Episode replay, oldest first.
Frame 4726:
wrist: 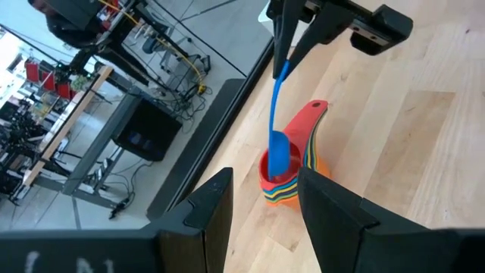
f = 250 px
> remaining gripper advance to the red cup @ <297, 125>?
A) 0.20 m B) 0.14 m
A) 0.20 m
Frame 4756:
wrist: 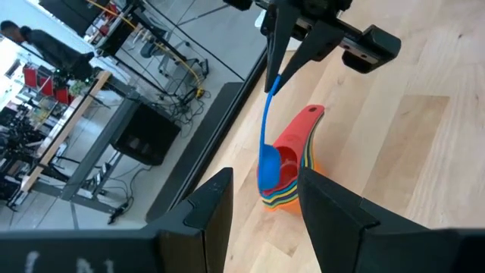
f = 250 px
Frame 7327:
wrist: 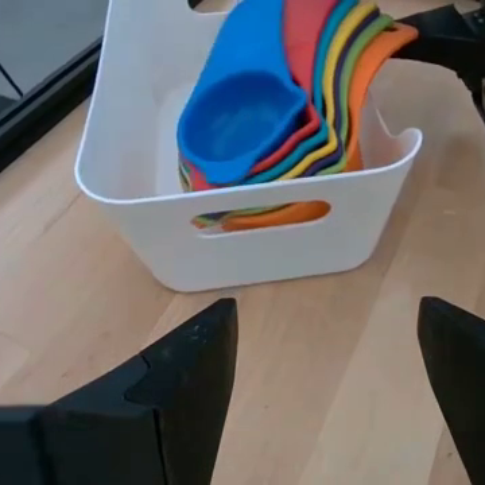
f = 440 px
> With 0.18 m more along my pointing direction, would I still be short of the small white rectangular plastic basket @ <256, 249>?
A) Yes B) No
B) No
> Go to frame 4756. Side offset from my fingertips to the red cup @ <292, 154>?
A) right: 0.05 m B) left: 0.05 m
A) right: 0.05 m
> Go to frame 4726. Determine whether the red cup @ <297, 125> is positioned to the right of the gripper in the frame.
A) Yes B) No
A) Yes
